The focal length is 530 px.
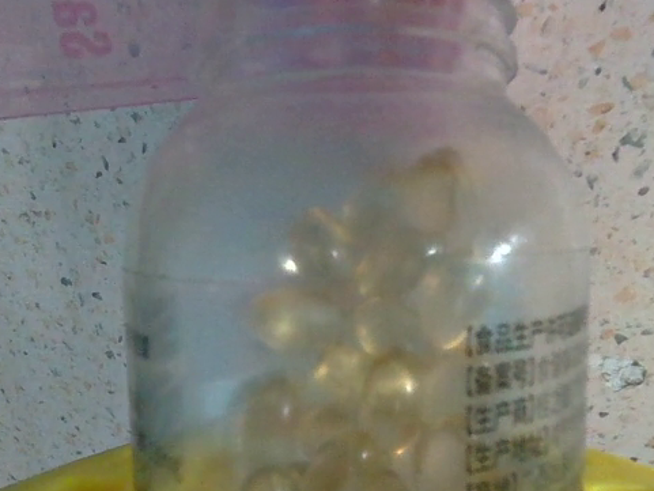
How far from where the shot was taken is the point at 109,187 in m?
0.141

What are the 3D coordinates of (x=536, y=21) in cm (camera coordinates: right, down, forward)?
(3.4, -3.6, 8.5)

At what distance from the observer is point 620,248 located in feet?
0.306

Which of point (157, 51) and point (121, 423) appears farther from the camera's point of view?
point (121, 423)

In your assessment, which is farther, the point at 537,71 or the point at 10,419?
the point at 10,419

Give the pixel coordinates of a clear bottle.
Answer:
(362, 305)

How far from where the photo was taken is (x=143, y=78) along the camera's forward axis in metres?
0.122

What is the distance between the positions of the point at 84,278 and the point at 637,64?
150 millimetres

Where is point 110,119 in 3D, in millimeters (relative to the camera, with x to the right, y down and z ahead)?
(-52, -30, 131)

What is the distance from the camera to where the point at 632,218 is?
0.090m

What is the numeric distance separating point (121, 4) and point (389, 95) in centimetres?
8.7

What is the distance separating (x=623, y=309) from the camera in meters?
0.097

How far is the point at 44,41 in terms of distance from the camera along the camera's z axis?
0.426 feet

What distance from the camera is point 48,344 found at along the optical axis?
0.606 feet

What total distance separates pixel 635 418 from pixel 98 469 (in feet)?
0.332

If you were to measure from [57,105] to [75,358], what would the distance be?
8.8cm

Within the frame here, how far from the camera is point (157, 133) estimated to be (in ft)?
0.418

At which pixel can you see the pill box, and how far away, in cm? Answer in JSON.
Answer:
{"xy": [56, 34], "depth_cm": 12.7}

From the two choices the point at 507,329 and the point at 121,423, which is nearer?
the point at 507,329
